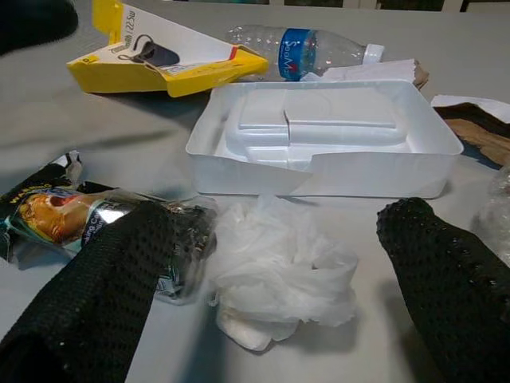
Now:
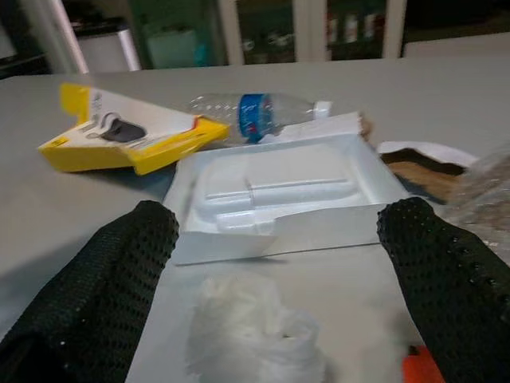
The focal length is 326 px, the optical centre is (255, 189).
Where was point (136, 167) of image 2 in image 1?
[169, 90]
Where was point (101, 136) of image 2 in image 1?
[132, 58]
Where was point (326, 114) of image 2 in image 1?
[376, 60]
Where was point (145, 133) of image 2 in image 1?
[178, 60]
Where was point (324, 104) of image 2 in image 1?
[375, 49]
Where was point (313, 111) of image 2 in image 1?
[362, 55]
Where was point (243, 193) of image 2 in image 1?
[279, 127]
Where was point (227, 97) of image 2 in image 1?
[269, 30]
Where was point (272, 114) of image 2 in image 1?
[316, 54]
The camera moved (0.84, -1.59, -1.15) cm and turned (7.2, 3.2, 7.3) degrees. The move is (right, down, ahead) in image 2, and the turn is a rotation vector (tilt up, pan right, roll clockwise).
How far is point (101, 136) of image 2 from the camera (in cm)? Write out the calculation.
Same point in image 1: (132, 58)
Lens distortion: small
With the camera's turn undone = (132, 58) rotated by (-7.2, -3.2, -7.3) degrees = (103, 118)
Shift in y = 118 - 136 = -18 px
Pixels from centre = 118 - 189 = -71 px
Depth = (focal length × move down - pixels from centre × move ahead) / shift = (326 × (-1.59) - (-71) × (-1.15)) / (-18) = (-518.34 - 81.65) / (-18) = -599.99 / (-18) = 33.3 cm
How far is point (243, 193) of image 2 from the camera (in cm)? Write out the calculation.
Same point in image 1: (279, 127)
Lens distortion: small
With the camera's turn undone = (279, 127) rotated by (-7.2, -3.2, -7.3) degrees = (255, 167)
Shift in y = 167 - 193 = -26 px
Pixels from centre = 167 - 189 = -22 px
Depth = (focal length × move down - pixels from centre × move ahead) / shift = (326 × (-1.59) - (-22) × (-1.15)) / (-26) = (-518.34 - 25.3) / (-26) = -543.64 / (-26) = 20.9 cm
